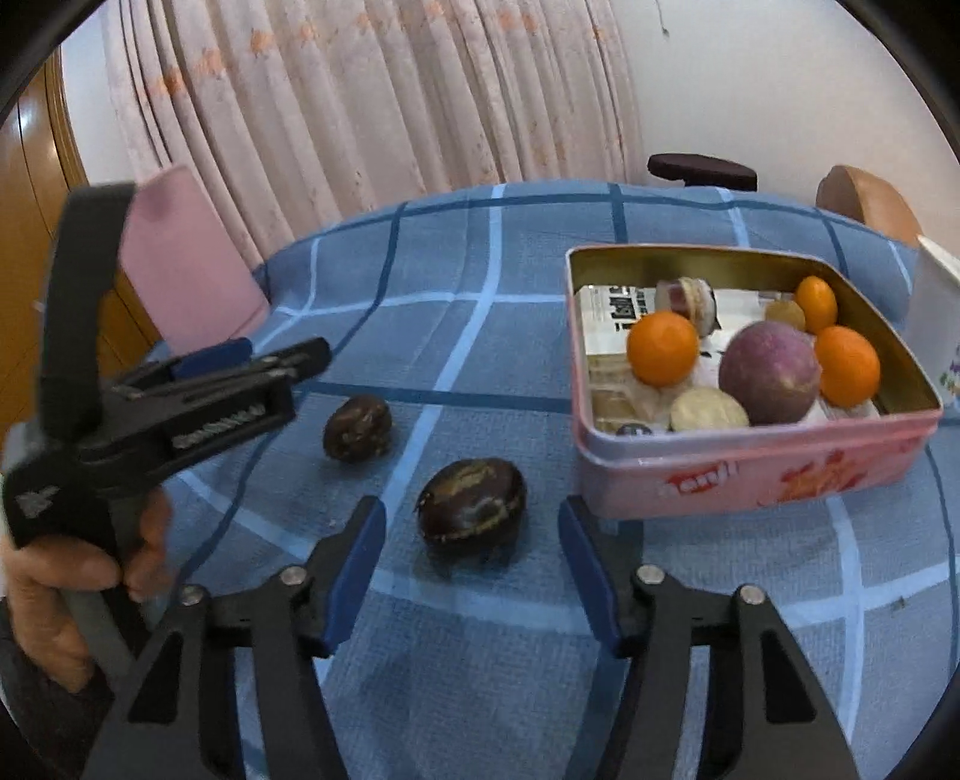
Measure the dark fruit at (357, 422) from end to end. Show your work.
True size ≈ 3.3 cm
Edge pixels: (357, 396), (357, 462)
Size in the image = 462 - 396 = 66 px
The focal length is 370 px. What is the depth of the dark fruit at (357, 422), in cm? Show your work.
Distance from the camera = focal length · true size / size in the image = 370 · 3.3 / 66 = 18.5 cm
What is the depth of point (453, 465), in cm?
13.6
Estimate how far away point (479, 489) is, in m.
0.123
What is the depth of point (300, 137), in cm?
71.7
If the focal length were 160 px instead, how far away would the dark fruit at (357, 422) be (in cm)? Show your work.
Distance from the camera = focal length · true size / size in the image = 160 · 3.3 / 66 = 8.0 cm
